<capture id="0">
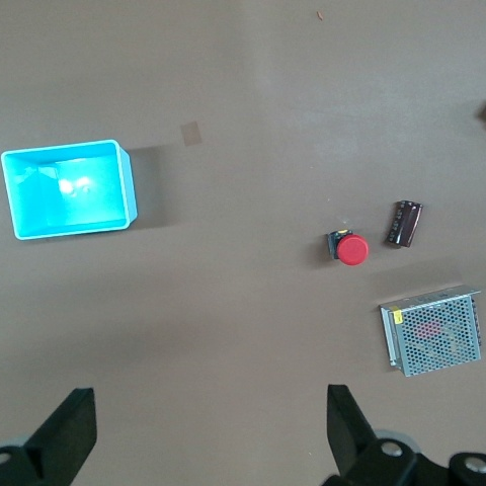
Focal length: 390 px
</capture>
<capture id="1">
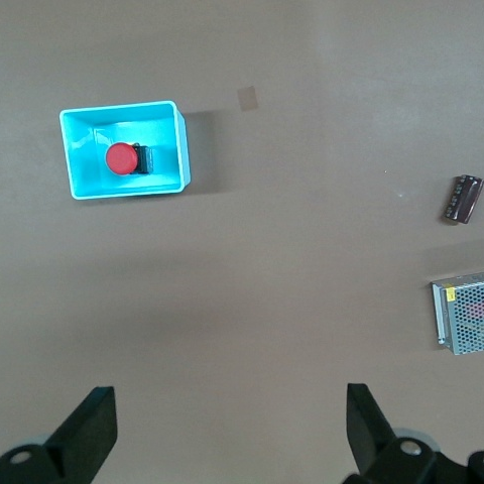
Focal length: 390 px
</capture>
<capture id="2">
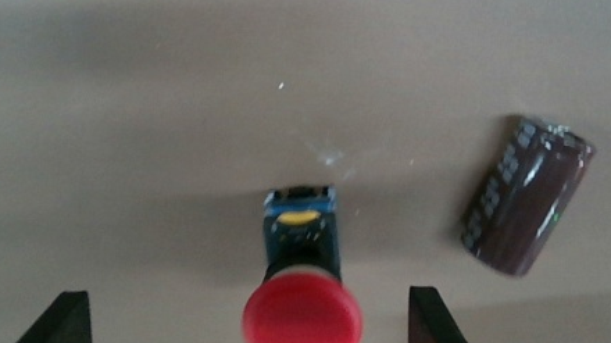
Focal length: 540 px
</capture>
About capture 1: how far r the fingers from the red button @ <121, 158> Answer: 37.6 cm
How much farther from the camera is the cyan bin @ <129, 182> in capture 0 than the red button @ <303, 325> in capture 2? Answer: 34.2 cm
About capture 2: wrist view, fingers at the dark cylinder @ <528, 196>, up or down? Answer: up
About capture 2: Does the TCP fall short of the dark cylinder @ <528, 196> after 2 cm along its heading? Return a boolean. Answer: true
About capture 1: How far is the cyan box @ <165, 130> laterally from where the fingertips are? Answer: left 11.7 cm
